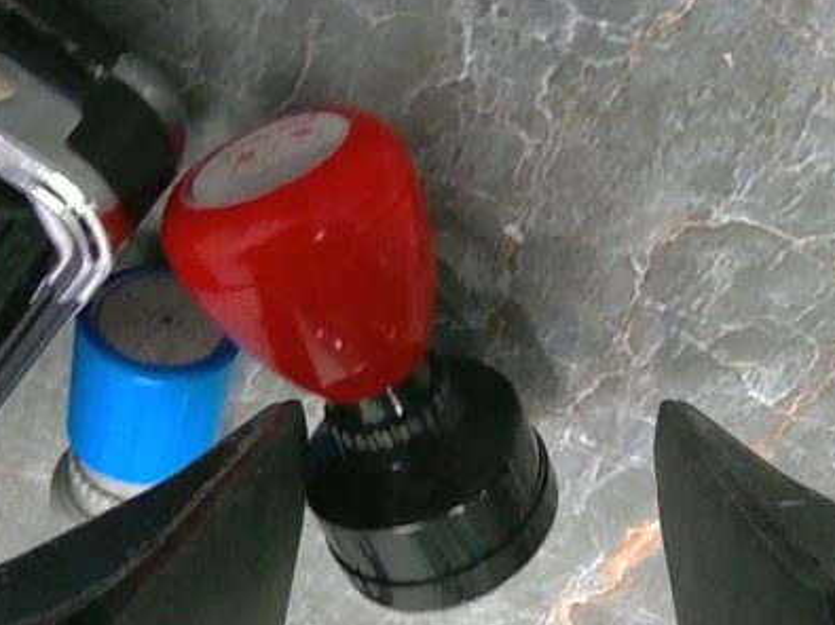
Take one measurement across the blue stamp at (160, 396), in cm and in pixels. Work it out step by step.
True size: about 2.6 cm
Edges: (68, 383), (229, 406)
Size in the image = sqrt((229 - 68)^2 + (406 - 383)^2) = 163 px
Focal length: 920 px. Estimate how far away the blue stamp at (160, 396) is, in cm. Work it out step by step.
Distance from the camera = focal length * true size / size in the image = 920 * 2.6 / 163 = 14.7 cm
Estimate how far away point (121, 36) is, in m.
0.135
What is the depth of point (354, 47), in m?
0.130
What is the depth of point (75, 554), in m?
0.086
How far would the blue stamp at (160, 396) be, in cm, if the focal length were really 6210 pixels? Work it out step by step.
Distance from the camera = focal length * true size / size in the image = 6210 * 2.6 / 163 = 99.1 cm
